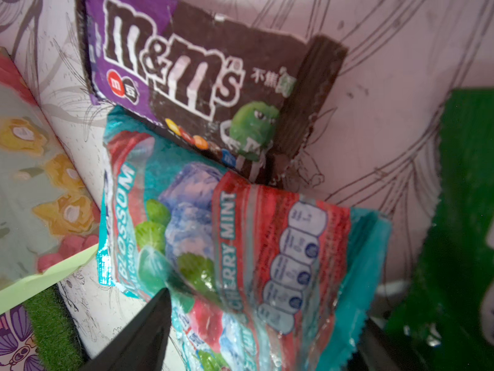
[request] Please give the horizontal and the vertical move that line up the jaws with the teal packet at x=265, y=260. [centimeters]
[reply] 0.5 right, then 3.7 up
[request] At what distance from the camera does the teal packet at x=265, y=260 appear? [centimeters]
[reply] 6.7
